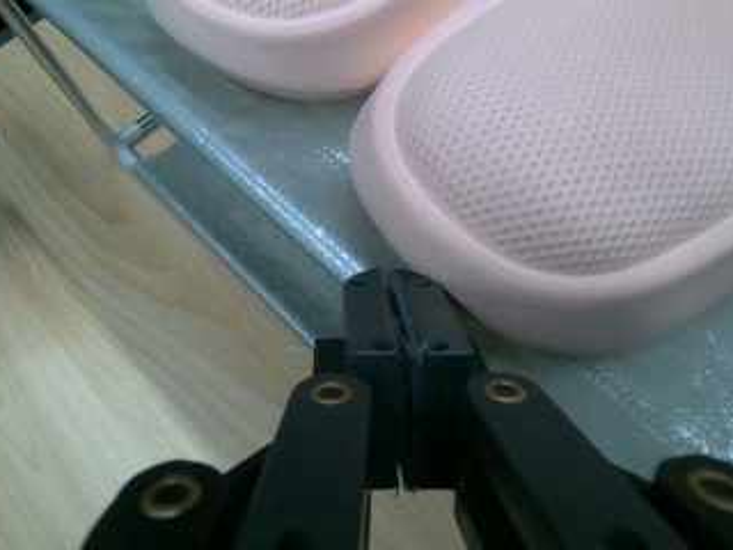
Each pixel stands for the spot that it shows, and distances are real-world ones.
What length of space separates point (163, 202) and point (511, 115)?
288mm

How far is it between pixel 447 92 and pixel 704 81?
58mm

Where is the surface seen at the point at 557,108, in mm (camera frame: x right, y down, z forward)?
(43, -37, 113)

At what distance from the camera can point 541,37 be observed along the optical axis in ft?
0.404

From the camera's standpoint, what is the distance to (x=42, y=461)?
0.926ft

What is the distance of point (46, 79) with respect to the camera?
39.4cm

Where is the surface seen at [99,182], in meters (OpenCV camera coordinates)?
(-0.195, -0.068, 0.354)

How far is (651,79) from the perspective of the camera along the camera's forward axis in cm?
11.7

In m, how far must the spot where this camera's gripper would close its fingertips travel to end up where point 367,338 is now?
0.034

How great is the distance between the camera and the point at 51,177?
14.07 inches

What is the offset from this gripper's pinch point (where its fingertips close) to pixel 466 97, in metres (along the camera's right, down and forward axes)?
(0.018, -0.047, 0.003)

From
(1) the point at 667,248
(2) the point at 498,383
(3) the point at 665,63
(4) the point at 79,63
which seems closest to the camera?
(2) the point at 498,383

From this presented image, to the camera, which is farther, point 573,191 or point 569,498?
point 573,191

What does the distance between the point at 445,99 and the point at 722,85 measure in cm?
6.3

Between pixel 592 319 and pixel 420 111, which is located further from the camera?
pixel 420 111

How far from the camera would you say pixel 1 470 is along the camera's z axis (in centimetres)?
28.1

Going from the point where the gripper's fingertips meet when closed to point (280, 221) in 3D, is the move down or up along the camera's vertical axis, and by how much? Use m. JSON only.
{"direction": "up", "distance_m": 0.020}

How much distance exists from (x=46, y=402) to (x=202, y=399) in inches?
3.85

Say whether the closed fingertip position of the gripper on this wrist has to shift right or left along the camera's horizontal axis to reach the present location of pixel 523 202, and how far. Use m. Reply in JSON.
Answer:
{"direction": "right", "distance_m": 0.029}

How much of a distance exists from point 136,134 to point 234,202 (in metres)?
0.098

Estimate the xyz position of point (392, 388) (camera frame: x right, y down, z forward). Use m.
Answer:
(0.004, 0.017, 0.076)

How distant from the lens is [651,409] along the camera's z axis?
9.9 centimetres

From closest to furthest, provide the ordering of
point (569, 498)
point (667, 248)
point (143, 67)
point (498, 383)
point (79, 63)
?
point (569, 498)
point (498, 383)
point (667, 248)
point (143, 67)
point (79, 63)

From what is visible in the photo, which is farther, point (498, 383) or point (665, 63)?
point (665, 63)

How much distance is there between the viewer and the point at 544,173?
107mm

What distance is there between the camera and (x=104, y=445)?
0.934 feet

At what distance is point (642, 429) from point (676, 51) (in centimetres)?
8.8
